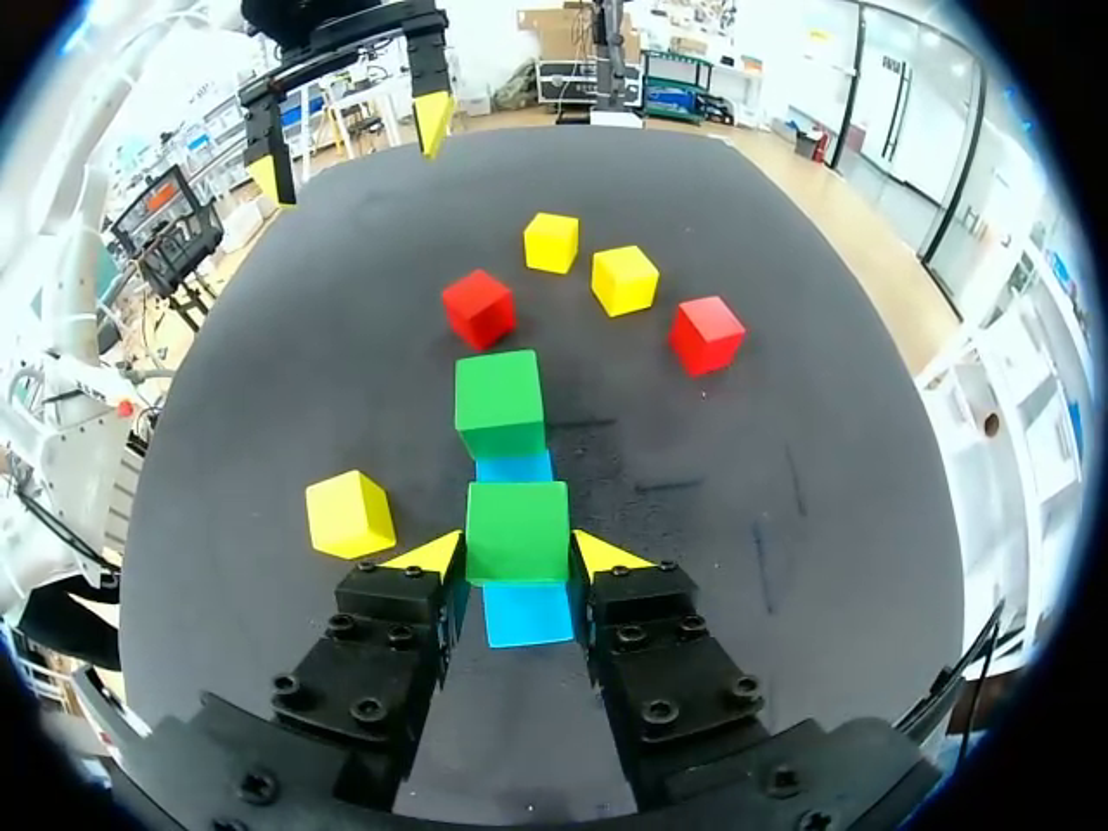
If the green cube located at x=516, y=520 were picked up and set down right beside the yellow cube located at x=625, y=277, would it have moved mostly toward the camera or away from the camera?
away from the camera

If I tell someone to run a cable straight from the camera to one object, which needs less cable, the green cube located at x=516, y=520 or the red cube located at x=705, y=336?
the green cube

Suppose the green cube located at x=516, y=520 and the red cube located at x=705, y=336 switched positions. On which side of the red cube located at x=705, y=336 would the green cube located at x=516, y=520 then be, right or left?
right

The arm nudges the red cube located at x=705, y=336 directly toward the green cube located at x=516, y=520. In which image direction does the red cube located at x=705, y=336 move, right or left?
left

